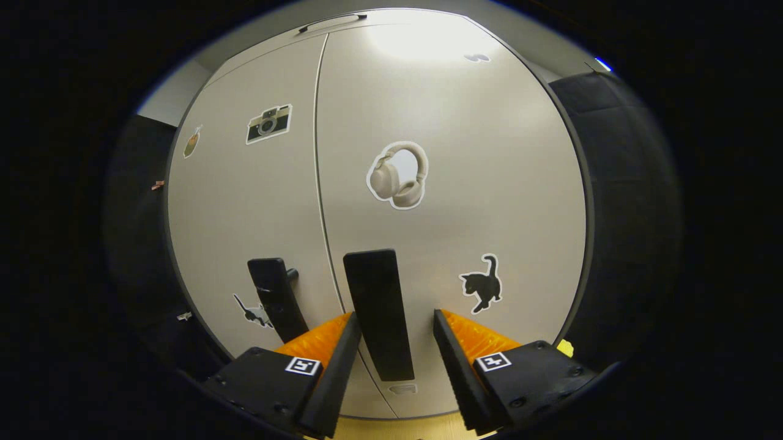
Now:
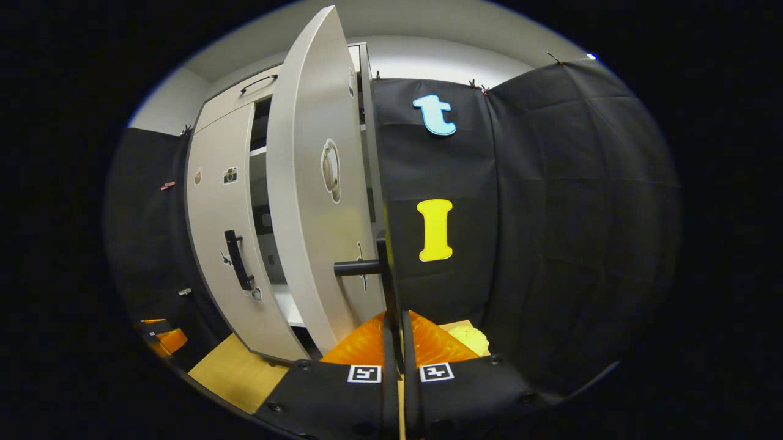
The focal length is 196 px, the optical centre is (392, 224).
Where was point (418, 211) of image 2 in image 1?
hidden
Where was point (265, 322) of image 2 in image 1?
hidden
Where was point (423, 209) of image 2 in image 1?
hidden
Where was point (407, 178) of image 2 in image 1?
hidden
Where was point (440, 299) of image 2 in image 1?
hidden
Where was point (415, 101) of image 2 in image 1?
hidden
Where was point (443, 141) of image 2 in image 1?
hidden
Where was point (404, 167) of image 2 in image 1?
hidden
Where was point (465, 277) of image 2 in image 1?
hidden
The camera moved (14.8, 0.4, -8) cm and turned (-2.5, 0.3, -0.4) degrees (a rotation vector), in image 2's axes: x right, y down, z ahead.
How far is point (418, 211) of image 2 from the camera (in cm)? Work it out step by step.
Same point in image 1: hidden, so can't triangulate
Depth by eye ≈ 66.0 cm
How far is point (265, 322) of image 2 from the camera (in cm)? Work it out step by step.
Same point in image 1: hidden, so can't triangulate
Depth by eye ≈ 34.1 cm
